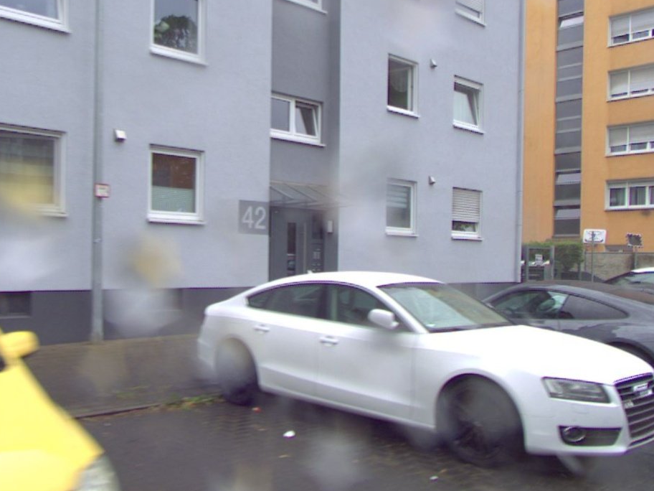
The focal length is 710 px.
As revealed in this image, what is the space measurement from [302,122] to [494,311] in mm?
9823

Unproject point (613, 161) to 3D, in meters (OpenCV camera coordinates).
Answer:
(14.57, -4.14, 40.00)

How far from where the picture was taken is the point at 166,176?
1476cm

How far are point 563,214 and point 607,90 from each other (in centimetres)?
653

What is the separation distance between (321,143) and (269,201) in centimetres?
218

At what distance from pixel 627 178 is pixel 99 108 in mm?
34814

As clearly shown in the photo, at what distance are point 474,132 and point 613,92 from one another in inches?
945

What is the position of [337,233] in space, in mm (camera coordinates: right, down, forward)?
(171, -240, 15444)

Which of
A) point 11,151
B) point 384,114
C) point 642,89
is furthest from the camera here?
point 642,89

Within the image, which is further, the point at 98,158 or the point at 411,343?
the point at 98,158

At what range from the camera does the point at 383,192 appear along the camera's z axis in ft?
54.1

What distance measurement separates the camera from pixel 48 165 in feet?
34.3

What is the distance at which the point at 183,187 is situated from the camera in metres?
14.6

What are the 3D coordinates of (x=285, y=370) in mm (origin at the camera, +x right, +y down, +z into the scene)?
(-426, 1175, 6964)

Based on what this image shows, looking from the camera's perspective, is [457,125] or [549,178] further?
[549,178]

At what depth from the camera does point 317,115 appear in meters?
15.6

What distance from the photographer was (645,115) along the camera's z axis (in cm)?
3914

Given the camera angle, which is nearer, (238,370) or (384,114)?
(238,370)

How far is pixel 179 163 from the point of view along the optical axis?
1468 cm

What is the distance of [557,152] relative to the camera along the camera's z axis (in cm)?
4195

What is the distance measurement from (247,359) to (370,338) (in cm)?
161

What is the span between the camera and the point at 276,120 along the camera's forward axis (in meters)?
16.7

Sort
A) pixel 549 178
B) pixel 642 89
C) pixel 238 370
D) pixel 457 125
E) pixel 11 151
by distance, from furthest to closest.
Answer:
pixel 549 178 → pixel 642 89 → pixel 457 125 → pixel 11 151 → pixel 238 370
